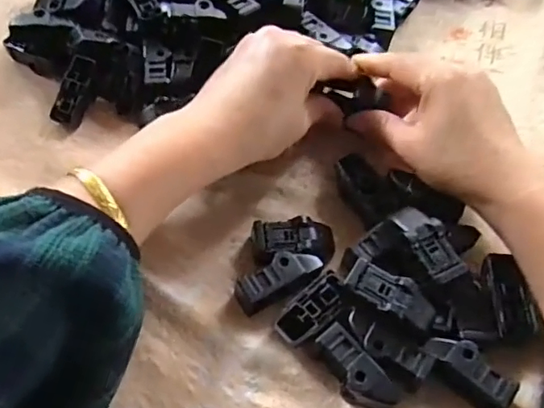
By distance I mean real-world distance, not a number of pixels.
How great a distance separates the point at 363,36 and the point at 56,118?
0.755 feet

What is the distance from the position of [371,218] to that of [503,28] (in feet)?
0.766

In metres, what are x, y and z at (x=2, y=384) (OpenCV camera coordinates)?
(-0.120, 0.080, 0.242)

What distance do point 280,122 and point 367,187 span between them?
6.8 centimetres

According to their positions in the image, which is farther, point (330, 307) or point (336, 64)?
point (336, 64)

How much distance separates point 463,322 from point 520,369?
0.041 meters

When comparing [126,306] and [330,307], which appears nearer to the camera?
[126,306]

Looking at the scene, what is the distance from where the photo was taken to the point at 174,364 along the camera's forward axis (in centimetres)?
29.2

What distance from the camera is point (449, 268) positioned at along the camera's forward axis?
0.294 metres

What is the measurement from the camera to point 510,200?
0.294 meters

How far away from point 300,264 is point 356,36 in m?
0.201

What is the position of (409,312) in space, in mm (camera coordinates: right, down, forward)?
(71, 56, 290)

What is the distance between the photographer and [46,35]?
1.237 ft

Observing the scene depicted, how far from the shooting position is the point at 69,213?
263 millimetres

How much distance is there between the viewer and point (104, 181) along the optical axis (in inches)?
10.98

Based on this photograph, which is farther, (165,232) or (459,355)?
(165,232)

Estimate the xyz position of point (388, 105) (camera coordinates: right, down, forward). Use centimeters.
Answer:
(7.7, -6.5, 37.0)

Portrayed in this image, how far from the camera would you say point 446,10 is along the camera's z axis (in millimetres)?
467

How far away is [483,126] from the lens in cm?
30.6

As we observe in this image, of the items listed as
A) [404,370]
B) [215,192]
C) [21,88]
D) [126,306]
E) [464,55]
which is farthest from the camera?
[464,55]

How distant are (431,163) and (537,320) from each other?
0.101 meters

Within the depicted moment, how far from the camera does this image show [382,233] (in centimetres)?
32.2

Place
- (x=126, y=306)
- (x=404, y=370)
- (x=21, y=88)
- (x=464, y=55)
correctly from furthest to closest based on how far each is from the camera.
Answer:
(x=464, y=55) → (x=21, y=88) → (x=404, y=370) → (x=126, y=306)
